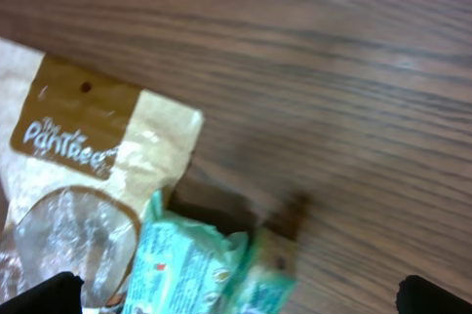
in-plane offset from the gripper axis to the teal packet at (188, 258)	left 3.9 cm, down 6.5 cm
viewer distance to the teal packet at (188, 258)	20.6 cm
